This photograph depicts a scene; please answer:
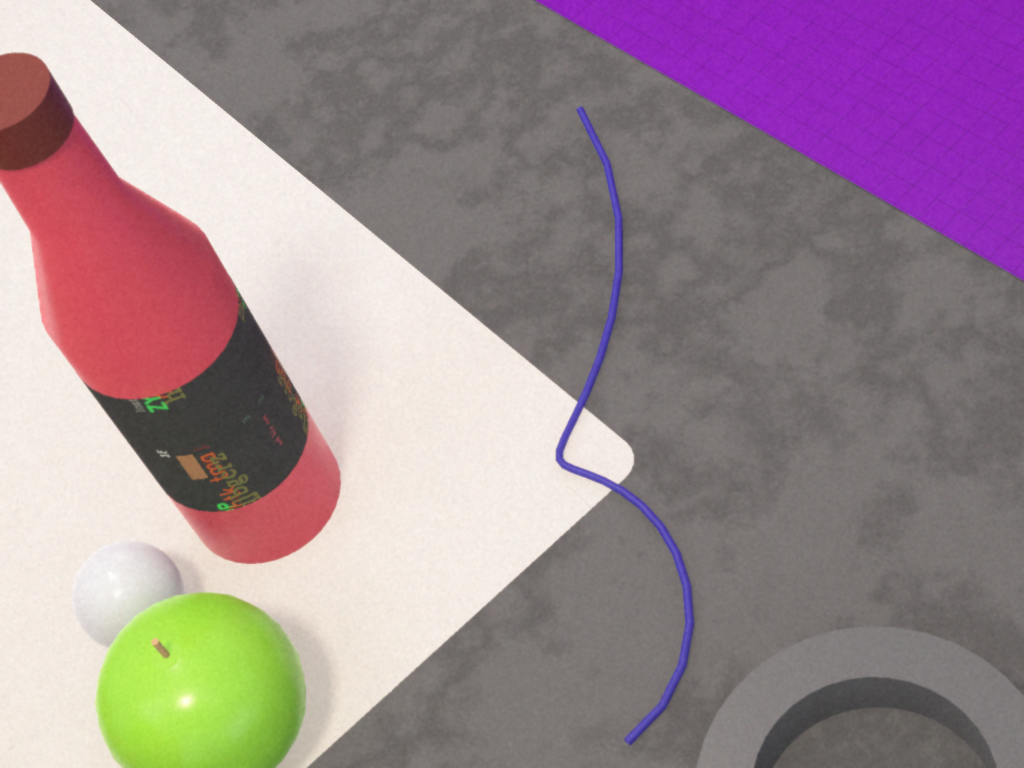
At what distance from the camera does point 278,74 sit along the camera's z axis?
2.814ft

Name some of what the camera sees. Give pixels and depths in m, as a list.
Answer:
- ball (122, 587): 0.677 m

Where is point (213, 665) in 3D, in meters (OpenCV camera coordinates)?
(-0.097, 0.092, 0.624)

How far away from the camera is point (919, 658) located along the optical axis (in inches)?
24.08

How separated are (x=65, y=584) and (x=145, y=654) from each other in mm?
114

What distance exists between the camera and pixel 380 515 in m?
0.72

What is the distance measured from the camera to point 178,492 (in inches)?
26.71

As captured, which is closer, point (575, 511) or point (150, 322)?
point (150, 322)

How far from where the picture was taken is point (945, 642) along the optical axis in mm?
613

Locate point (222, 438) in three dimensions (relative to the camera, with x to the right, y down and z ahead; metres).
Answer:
(-0.098, 0.018, 0.650)

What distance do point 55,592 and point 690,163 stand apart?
0.990ft

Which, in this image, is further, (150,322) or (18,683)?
(18,683)

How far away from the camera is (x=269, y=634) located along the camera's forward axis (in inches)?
25.25

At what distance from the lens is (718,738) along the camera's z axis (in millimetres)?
612

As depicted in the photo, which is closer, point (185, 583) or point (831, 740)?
point (831, 740)

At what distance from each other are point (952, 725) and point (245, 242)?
35.9 centimetres

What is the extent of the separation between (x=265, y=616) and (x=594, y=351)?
0.17 meters

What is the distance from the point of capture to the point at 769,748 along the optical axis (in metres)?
0.62
